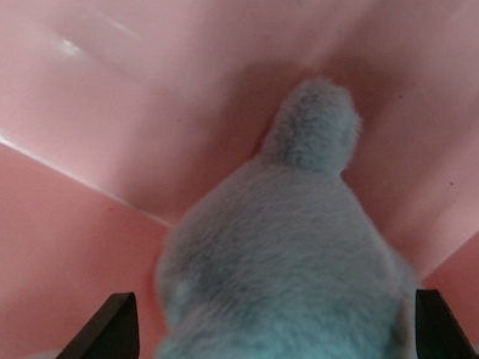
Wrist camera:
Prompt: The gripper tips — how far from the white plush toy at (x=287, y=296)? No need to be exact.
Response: I estimate 4 centimetres.

